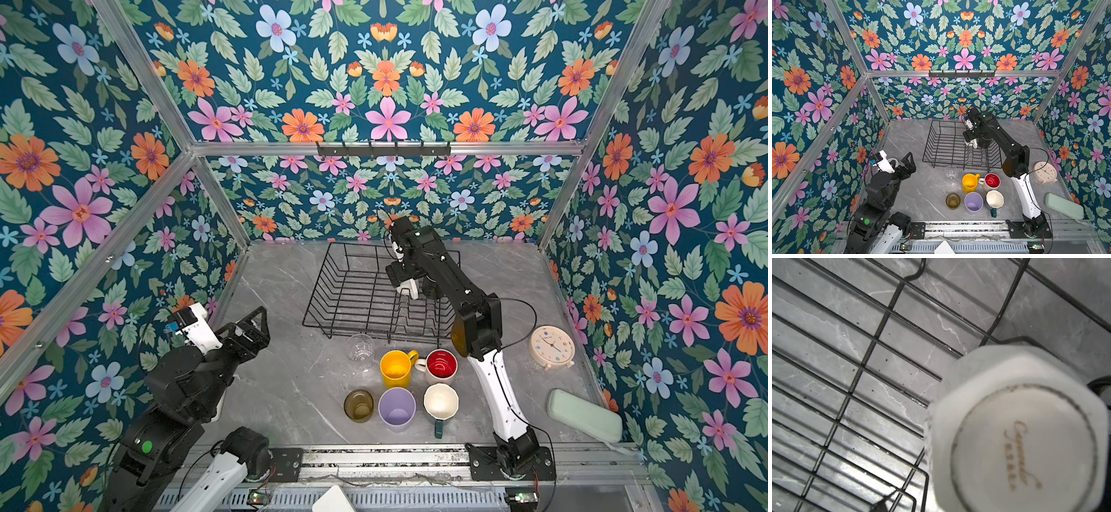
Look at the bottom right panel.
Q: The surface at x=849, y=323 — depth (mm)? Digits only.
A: 204
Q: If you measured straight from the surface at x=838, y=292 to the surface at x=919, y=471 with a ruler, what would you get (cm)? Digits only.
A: 17.2
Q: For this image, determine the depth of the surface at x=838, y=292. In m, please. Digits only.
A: 0.205
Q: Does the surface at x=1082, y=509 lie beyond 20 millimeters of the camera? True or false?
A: True.
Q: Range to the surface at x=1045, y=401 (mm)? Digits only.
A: 53
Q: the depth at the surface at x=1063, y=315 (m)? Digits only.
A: 0.176
